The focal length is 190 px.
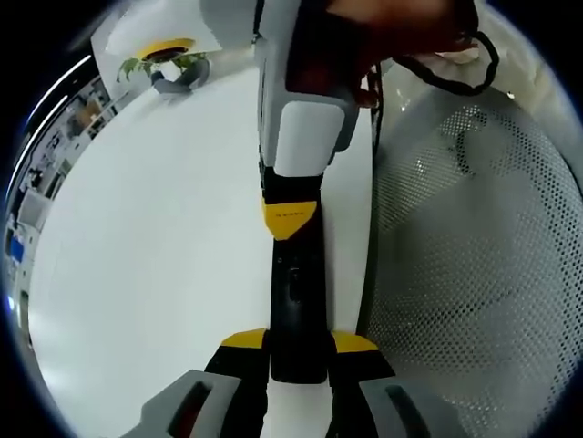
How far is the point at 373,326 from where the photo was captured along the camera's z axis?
127 millimetres

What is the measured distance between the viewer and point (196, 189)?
0.184 m

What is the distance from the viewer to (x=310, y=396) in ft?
0.330

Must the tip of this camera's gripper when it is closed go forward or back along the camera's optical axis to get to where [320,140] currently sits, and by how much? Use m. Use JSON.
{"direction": "back", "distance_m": 0.063}

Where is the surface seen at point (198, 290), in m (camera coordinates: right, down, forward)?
(-0.084, 0.046, 0.137)

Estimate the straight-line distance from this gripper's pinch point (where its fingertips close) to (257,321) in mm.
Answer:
32

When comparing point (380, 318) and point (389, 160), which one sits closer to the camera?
point (380, 318)

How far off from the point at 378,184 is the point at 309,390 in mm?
198

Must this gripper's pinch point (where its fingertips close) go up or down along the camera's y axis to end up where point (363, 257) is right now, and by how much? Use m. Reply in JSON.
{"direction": "up", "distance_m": 0.032}

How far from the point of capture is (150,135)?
26.0cm

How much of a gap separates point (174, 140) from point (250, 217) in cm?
22.5

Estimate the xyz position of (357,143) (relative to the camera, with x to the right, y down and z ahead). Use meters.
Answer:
(0.069, -0.110, 0.211)

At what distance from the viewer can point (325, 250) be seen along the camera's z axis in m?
0.150

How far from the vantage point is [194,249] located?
0.153m

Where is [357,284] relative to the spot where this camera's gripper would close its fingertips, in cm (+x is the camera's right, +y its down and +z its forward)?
(4.5, -1.3, 1.2)

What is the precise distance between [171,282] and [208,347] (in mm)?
65

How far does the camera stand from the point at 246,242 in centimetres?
15.5

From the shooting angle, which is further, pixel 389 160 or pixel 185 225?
pixel 389 160

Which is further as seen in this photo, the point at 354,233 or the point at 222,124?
the point at 222,124

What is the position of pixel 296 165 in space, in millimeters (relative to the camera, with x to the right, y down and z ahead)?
(-2, -26, 70)

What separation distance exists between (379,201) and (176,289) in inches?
8.16

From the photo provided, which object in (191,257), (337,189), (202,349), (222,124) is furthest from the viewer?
(222,124)

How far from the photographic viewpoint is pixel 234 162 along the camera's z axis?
19.9 cm

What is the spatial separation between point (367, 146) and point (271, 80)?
19.8 centimetres

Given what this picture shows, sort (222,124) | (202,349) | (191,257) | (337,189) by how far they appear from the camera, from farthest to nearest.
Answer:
(222,124) > (337,189) > (191,257) > (202,349)

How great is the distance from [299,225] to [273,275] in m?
0.042

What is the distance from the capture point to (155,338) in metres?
0.115
